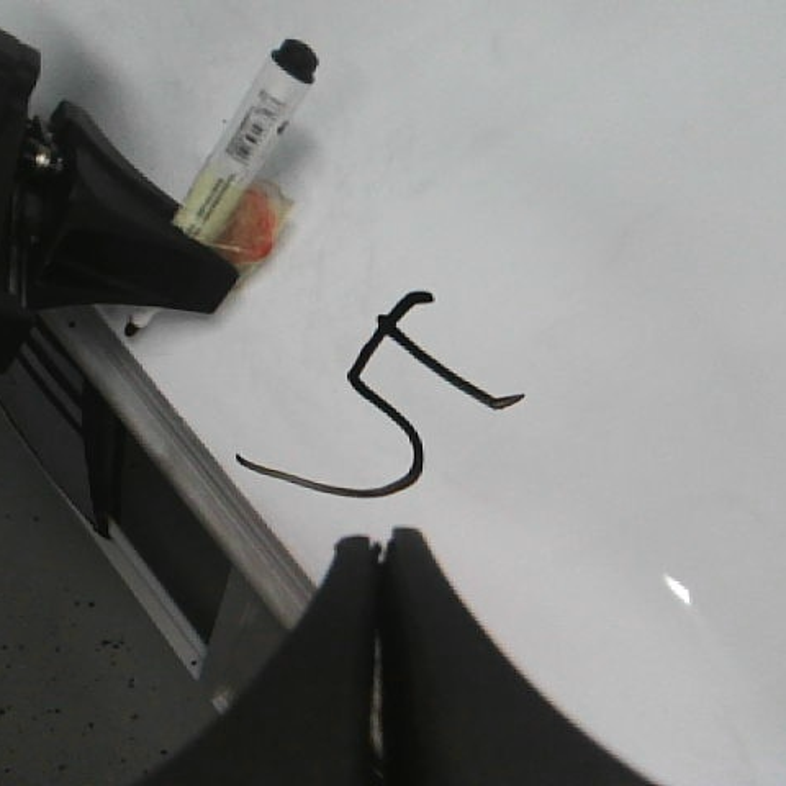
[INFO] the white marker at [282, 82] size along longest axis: 77mm
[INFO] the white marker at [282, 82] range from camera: 263mm
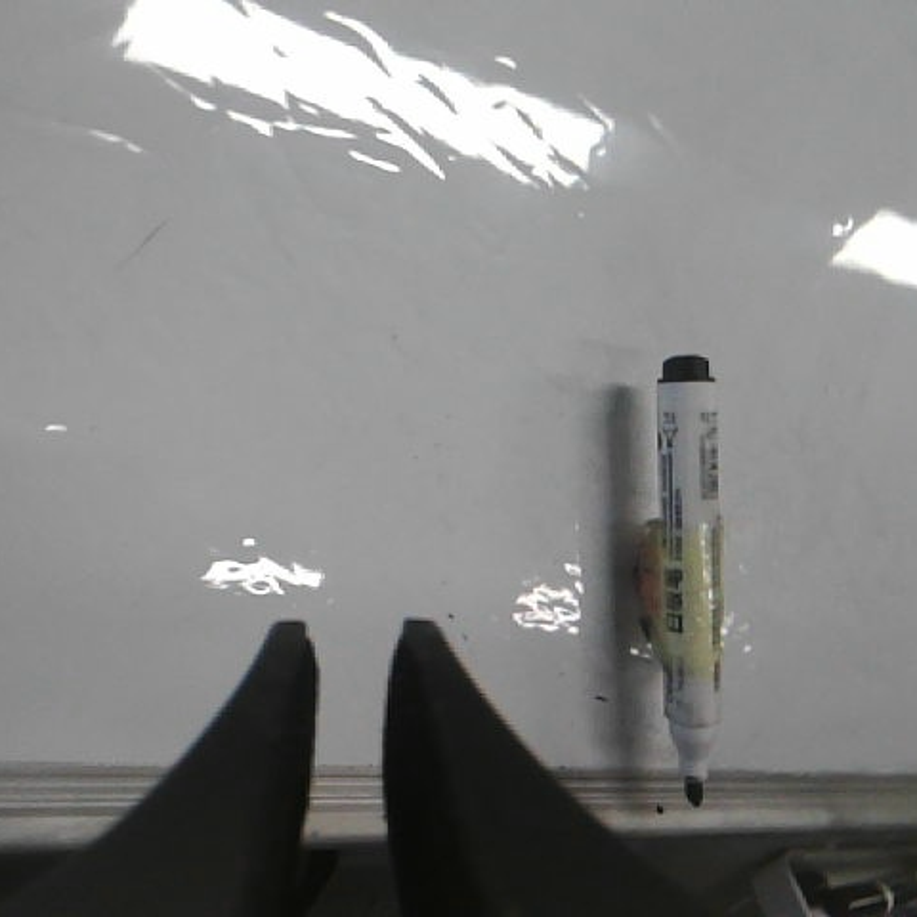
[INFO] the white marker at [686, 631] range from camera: 269mm
